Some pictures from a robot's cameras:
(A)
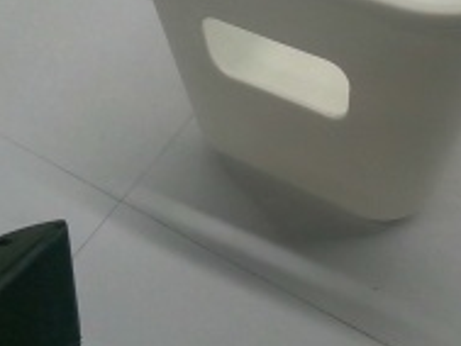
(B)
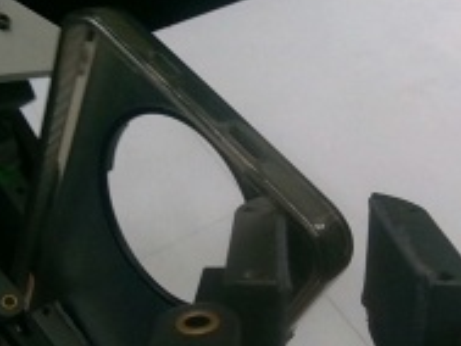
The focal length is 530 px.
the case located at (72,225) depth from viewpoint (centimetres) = 15.8
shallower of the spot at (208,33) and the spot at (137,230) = spot at (137,230)
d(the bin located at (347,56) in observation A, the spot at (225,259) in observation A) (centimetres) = 8.8
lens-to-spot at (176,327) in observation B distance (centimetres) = 6.7
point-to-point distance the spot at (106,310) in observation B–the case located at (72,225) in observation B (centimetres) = 2.9
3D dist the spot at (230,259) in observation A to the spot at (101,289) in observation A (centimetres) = 4.4
